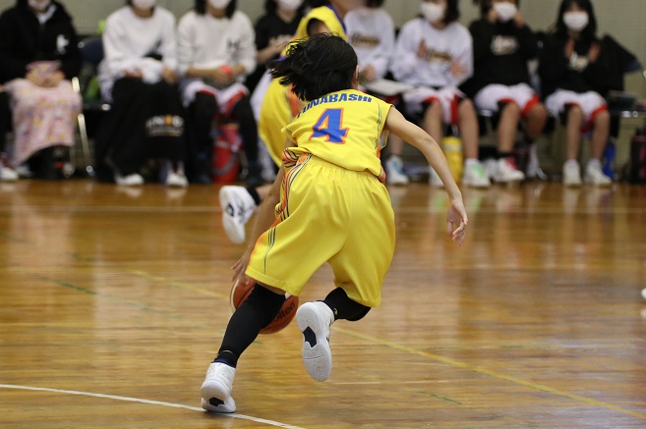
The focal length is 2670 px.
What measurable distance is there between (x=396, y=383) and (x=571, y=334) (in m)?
1.89

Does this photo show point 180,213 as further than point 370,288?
Yes

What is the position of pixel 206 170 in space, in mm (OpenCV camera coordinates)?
(-857, -327, 19701)

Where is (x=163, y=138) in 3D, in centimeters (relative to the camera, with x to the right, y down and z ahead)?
(-113, -54, 1898)

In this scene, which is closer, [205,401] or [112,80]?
[205,401]

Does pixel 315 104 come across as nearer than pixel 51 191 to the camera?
Yes

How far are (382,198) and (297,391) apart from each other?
64cm

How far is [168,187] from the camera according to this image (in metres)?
18.8

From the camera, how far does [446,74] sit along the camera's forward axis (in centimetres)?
2100

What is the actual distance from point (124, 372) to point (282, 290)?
86 centimetres

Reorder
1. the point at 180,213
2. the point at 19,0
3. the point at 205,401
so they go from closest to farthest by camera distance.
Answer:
1. the point at 205,401
2. the point at 180,213
3. the point at 19,0

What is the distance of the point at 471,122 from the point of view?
2071cm

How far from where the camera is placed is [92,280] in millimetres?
10950

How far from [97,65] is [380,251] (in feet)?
42.7

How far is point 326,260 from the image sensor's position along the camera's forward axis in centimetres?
723

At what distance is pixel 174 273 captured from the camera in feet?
37.7

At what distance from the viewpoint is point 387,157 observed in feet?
69.6

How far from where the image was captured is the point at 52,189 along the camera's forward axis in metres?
17.6

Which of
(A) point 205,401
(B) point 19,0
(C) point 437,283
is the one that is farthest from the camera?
(B) point 19,0

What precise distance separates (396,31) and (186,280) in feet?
36.5

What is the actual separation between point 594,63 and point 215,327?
12.6 meters

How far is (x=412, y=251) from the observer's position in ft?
43.8

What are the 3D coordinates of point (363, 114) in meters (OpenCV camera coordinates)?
(0.11, -0.28, 7.52)
